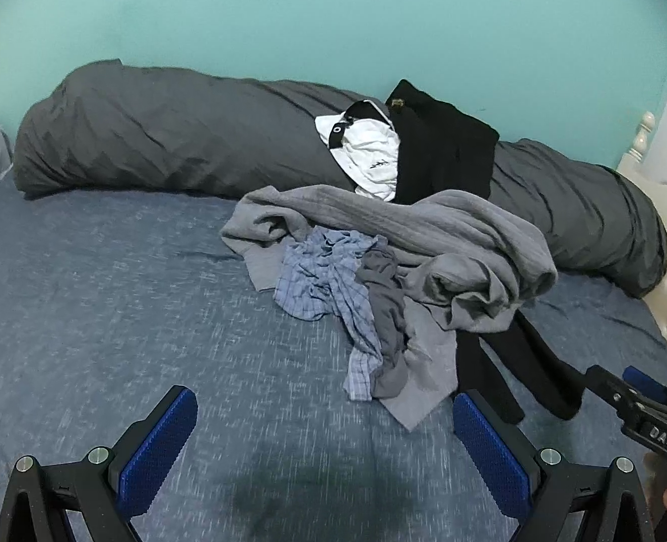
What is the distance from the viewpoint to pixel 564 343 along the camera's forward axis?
1.445ft

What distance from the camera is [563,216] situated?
1.782 ft

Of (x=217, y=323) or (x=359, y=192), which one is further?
(x=359, y=192)

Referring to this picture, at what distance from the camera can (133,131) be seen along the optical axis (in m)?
0.394

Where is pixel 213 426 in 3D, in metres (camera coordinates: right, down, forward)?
(-0.113, 0.145, 0.249)

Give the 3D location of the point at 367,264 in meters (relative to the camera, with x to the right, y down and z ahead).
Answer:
(0.043, -0.009, 0.385)

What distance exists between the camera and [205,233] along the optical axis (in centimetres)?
42.9

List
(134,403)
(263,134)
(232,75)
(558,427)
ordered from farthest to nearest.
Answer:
1. (232,75)
2. (263,134)
3. (558,427)
4. (134,403)

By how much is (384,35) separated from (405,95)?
6.44 inches

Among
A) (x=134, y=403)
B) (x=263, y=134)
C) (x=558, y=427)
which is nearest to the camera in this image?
(x=134, y=403)

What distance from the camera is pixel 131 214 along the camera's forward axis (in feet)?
1.394

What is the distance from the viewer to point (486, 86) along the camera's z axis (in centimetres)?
62.3

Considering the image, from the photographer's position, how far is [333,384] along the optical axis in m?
0.315

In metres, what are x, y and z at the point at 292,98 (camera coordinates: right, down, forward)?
(-0.076, -0.331, 0.520)

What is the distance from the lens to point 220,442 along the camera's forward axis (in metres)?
0.240

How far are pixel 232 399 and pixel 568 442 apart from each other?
18.02 inches

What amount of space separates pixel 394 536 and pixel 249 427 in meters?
0.177

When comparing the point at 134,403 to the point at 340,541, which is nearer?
the point at 340,541

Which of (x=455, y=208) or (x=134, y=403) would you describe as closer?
(x=134, y=403)

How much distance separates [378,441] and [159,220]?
1.428ft

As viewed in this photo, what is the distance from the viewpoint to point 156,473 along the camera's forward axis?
68 millimetres

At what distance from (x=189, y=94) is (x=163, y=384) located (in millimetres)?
485

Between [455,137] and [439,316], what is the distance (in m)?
0.386
